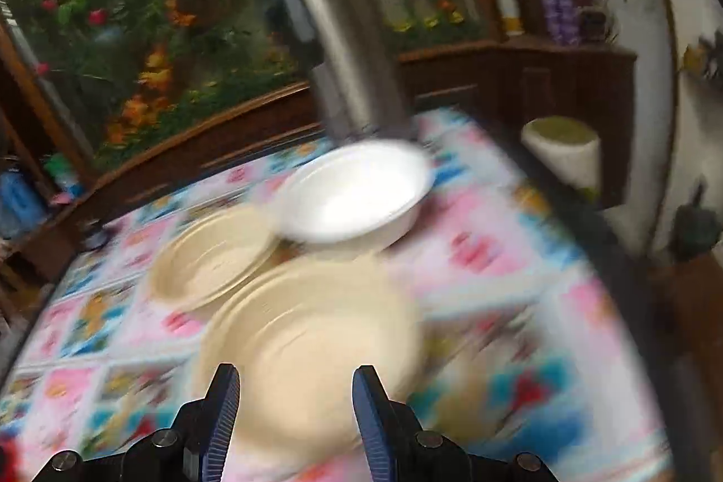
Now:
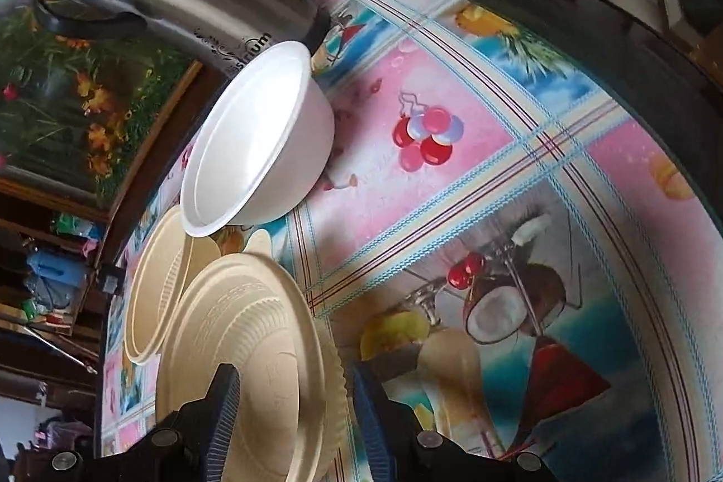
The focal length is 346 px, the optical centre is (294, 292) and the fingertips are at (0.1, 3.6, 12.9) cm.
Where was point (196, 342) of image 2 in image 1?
[251, 316]
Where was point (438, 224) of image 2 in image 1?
[465, 301]
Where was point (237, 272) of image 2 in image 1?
[320, 276]
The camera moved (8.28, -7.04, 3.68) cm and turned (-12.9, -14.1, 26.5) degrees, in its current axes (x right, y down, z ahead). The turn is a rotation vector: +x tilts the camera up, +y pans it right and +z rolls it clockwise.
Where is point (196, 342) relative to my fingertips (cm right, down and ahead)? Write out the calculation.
Match in image 1: (251, 316)
Lens distortion: small
Corrected for the turn = (251, 316) rotated by (12.9, 14.1, -26.5) degrees = (331, 237)
Disparity in x = 331 - 196 = 135 px
Pixels from centre = 331 - 294 = 37 px
Depth = (focal length * move right - pixels from centre * move ahead) / disparity = (346 * 8.28 - 37 * 3.68) / 135 = (2864.88 - 136.16) / 135 = 2728.72 / 135 = 20.2 cm
Right of the camera ~ -5.9 cm
Down from the camera ~ 3.0 cm
Offset = (right, down, depth) - fingertips = (-5.9, 3.0, 20.2) - (0.1, 3.6, 12.9) = (-6.0, -0.6, 7.3) cm
Is that point where the fingertips would close? no
